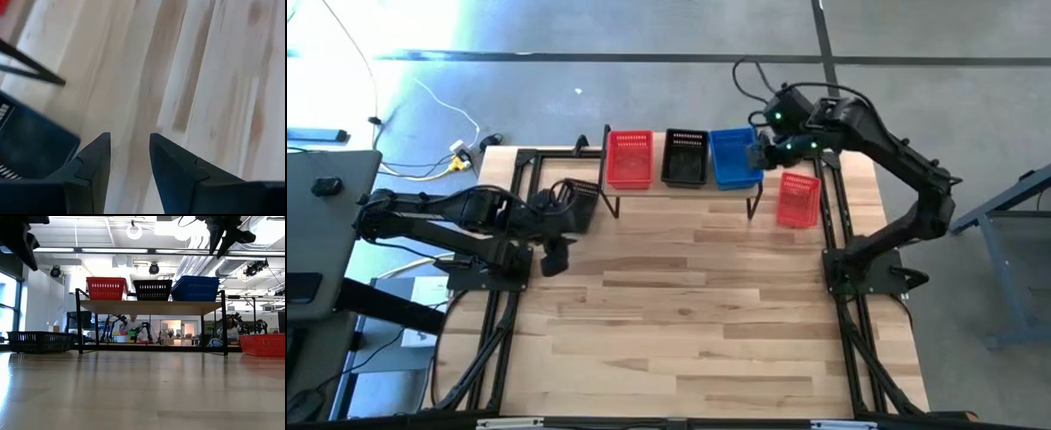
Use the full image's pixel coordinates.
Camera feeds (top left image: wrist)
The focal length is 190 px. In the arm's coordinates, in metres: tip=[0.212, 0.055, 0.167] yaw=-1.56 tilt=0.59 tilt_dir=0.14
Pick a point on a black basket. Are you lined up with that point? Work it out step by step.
Black basket: at (14, 146)
Where the gripper would land: (134, 150)
Offset right in the picture ~ -0.191 m
Offset up in the picture ~ 0.007 m
Picture right, in the arm's axes = (cos(yaw), sin(yaw)) = (cos(-1.56), sin(-1.56)) = (0.011, -1.000)
Picture up, in the arm's axes = (-sin(yaw), cos(yaw)) = (1.000, 0.011)
Move = offset right * picture right + offset up * picture up = -0.191 * (0.011, -1.000) + 0.007 * (1.000, 0.011) = (0.005, 0.191) m
Target = tip + move = (0.212, 0.055) + (0.005, 0.191) = (0.217, 0.246) m
Distance to move = sqrt(0.005**2 + 0.191**2) = 0.191 m
Lined up (within 0.02 m)? 0.191 >= 0.02, so no
